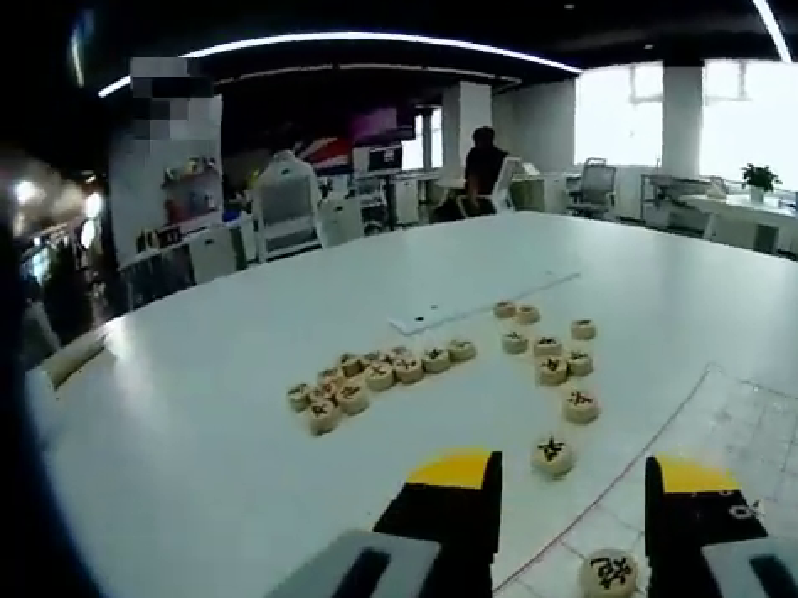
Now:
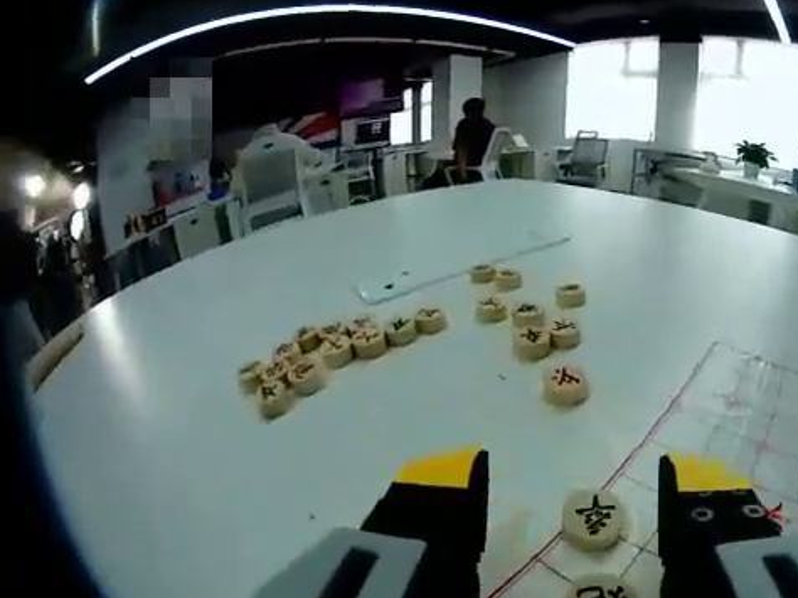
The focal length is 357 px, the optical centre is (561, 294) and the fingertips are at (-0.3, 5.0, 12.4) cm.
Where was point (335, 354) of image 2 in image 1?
[379, 379]
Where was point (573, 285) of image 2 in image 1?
[585, 320]
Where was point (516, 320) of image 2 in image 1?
[537, 350]
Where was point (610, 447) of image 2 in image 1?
[616, 455]
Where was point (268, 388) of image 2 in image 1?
[318, 407]
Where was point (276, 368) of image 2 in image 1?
[324, 389]
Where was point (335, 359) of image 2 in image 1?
[379, 383]
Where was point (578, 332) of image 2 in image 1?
[591, 361]
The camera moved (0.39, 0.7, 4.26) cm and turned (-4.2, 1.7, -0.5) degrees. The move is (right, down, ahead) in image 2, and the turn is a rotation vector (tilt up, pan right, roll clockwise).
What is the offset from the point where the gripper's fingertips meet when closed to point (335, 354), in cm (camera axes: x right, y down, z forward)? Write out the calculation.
Same point in image 1: (379, 379)
Lens distortion: too large to triangulate
Depth by eye ≈ 21.7 cm
Right of the camera ≈ -16.3 cm
Down from the camera ≈ 4.3 cm
From the fingertips = (right, down, depth) - fingertips = (-16.3, 4.3, 21.7) - (-0.3, 5.0, 12.4) = (-16.0, -0.7, 9.3) cm
Would the fingertips close on that exact spot? no
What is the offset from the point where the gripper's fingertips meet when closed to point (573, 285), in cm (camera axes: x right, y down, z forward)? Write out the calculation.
Same point in image 1: (585, 320)
Lens distortion: small
Without the rotation = (585, 320) rotated by (4.2, -1.7, 0.5) degrees = (574, 294)
Parallax in y = 294 - 285 = 9 px, too small to triangulate
Depth by eye ≈ 33.1 cm
Right of the camera = (x - centre x) × depth / focal length = (573 - 561) × 33.1 / 357 = 1.1 cm
Down from the camera = (y - centre y) × depth / focal length = (285 - 294) × 33.1 / 357 = -0.8 cm
From the fingertips = (right, down, depth) - fingertips = (1.1, -0.8, 33.1) - (-0.3, 5.0, 12.4) = (1.4, -5.8, 20.7) cm
Would the fingertips close on that exact spot? no
